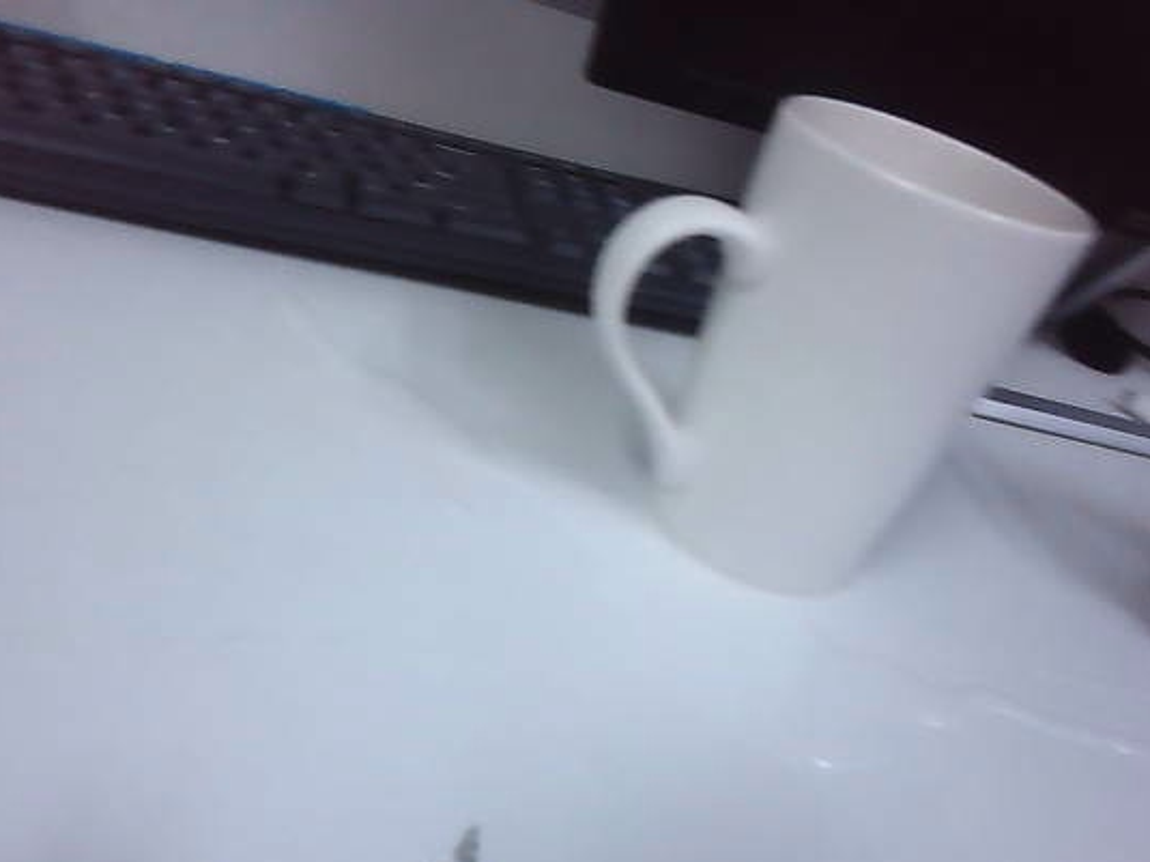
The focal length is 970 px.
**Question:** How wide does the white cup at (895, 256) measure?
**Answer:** 101mm

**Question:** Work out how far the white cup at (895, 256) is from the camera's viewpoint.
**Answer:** 229mm

